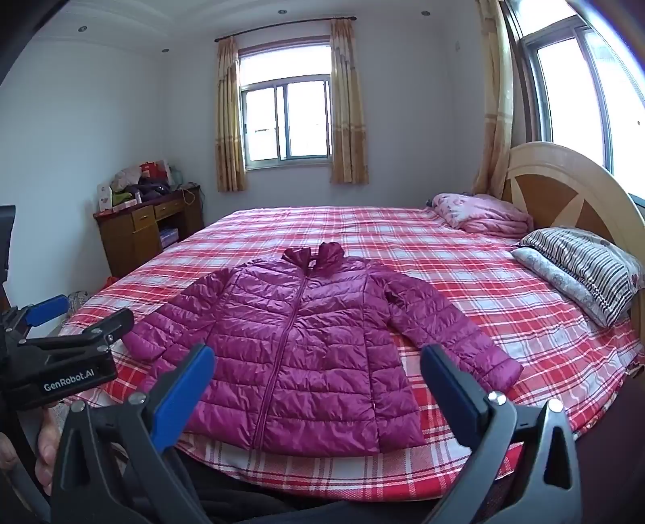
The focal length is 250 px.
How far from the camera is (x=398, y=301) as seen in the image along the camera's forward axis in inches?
20.22

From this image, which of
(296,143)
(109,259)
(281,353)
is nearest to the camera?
(281,353)

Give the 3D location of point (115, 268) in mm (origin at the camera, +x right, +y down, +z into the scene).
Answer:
(-1909, -72, 1818)

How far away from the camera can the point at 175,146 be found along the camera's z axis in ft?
7.71

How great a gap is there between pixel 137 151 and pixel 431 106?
3.10m

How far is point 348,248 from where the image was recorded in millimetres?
884

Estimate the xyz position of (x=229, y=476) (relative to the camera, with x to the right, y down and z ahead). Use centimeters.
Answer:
(-12.8, 30.6, 27.0)

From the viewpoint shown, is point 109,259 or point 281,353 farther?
point 109,259

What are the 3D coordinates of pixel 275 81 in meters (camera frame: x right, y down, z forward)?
(-0.407, -2.054, 2.006)

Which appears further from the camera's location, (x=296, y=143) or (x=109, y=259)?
(x=296, y=143)

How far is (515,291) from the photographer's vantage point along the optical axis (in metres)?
0.53

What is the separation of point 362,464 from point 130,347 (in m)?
0.47

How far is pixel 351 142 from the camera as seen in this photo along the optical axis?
2070 millimetres

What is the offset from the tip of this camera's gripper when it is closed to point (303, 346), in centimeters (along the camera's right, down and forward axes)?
(-1.9, 8.5, 29.0)

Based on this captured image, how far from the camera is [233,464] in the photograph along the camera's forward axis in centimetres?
27.9

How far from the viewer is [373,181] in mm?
2279

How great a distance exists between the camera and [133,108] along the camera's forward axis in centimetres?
167.3

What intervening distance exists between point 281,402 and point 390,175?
93.16 inches

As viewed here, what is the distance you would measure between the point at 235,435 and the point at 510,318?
1.962 feet

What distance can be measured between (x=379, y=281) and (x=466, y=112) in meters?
2.23

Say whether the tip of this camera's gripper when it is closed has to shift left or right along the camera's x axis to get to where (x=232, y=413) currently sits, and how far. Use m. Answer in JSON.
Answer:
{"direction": "left", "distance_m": 0.119}

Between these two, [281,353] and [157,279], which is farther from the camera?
[157,279]

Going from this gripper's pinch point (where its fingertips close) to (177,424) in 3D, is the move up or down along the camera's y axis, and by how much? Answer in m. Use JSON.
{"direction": "down", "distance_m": 0.022}

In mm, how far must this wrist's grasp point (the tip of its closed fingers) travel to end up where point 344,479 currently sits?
267

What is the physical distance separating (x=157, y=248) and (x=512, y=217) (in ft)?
8.65

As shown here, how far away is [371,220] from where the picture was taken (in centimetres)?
127.4

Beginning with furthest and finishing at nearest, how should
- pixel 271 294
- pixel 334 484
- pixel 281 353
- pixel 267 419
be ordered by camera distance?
pixel 271 294, pixel 281 353, pixel 267 419, pixel 334 484
